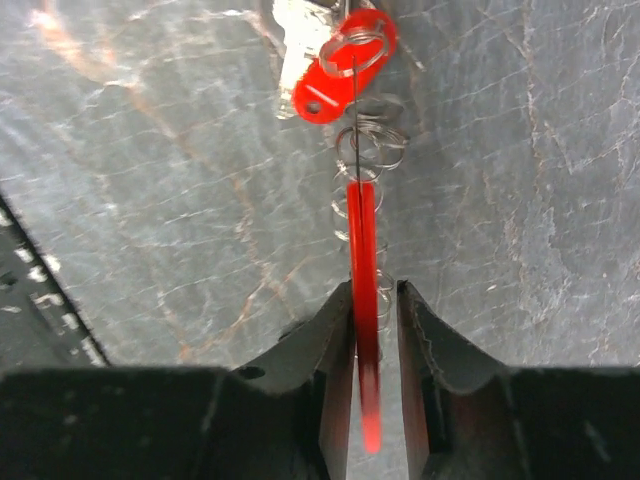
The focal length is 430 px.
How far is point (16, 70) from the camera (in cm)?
14.6
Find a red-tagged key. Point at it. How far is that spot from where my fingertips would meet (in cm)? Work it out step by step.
Where the fingertips would meet: at (376, 290), depth: about 15.0 cm
Red-tagged key: at (363, 42), depth: about 15.4 cm
Forward = object depth - fingertip depth = 15.4 - 15.0 = 0.4 cm
Right of the fingertips: about -0.5 cm
Down from the fingertips: about -8.8 cm
Total distance = sqrt(forward^2 + right^2 + down^2) = sqrt(0.4^2 + (-0.5)^2 + (-8.8)^2) = 8.8 cm
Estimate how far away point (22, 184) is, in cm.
17.2
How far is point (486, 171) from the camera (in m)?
0.20
